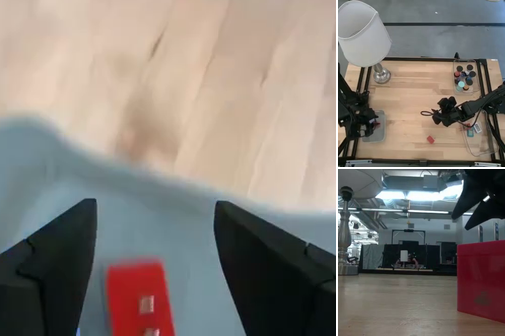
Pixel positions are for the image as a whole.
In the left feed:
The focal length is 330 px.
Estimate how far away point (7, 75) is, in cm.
23.2
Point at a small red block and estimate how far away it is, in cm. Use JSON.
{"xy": [136, 294], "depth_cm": 15.2}
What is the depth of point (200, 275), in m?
0.211
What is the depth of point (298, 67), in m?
0.268
